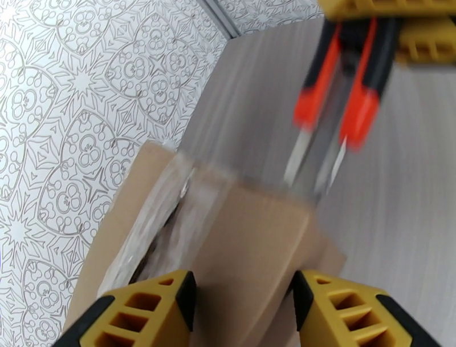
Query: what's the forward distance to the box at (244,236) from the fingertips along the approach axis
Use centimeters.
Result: 1.0
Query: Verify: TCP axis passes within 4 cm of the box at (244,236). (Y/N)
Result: Y.
